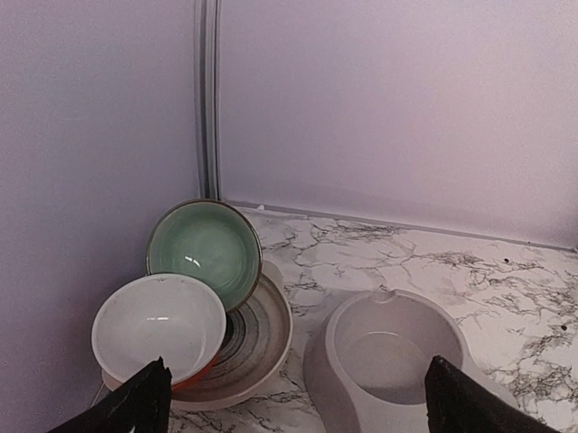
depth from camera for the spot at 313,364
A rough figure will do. 25 centimetres.
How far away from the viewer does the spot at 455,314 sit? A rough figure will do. 34 centimetres.
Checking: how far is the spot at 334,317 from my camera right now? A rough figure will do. 27 centimetres.
